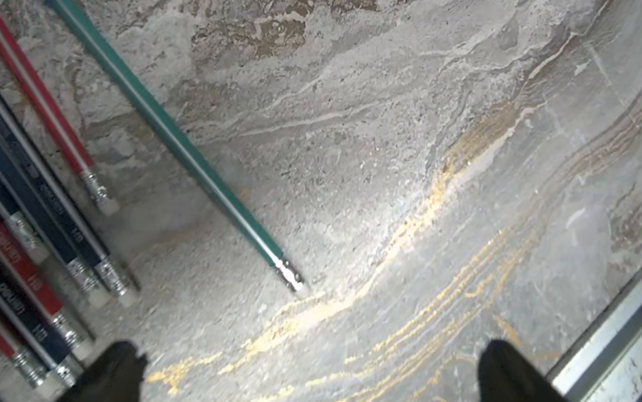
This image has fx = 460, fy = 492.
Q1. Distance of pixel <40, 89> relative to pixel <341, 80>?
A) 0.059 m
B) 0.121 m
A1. B)

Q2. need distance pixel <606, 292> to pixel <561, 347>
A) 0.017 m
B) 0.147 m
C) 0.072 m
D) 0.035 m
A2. D)

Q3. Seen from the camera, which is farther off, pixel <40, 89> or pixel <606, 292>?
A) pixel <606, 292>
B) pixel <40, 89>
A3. A)

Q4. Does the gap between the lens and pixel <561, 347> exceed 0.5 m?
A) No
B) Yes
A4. A)

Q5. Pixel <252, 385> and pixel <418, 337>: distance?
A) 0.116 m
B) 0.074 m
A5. B)

